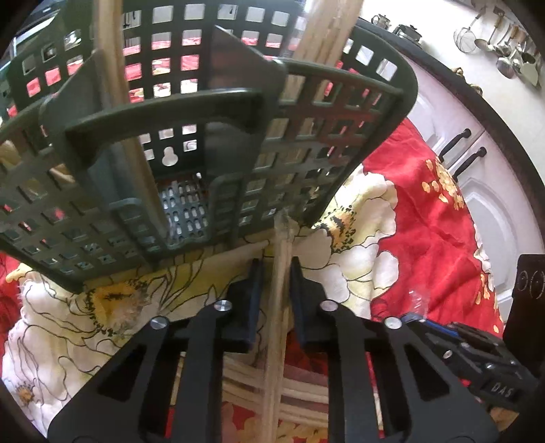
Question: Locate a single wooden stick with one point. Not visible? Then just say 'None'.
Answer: [116, 102]

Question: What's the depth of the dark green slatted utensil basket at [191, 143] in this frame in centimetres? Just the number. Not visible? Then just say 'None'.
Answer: 13.0

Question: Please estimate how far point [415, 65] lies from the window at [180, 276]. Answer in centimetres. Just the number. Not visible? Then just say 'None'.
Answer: None

